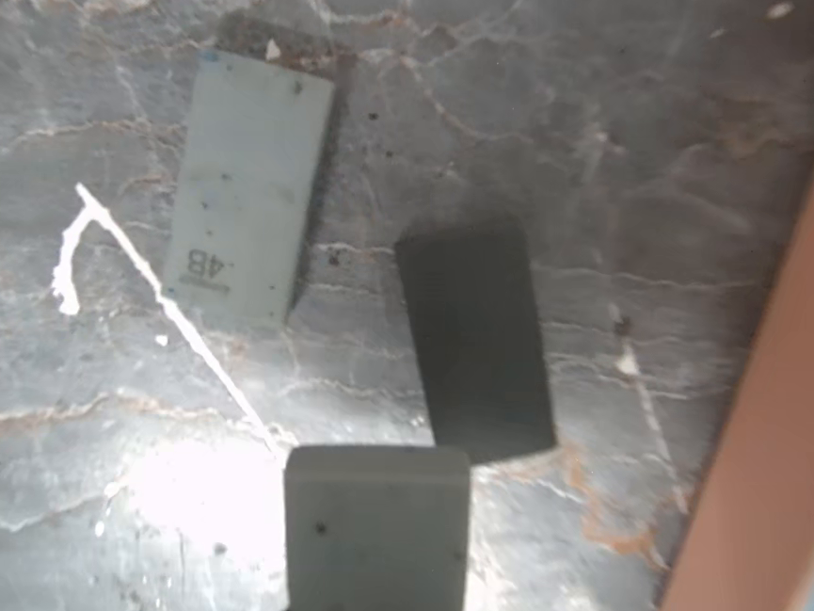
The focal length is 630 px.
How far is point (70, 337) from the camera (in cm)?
13.4
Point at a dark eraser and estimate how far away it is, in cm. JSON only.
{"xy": [474, 339], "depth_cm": 13.1}
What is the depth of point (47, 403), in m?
0.137
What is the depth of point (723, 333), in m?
0.135
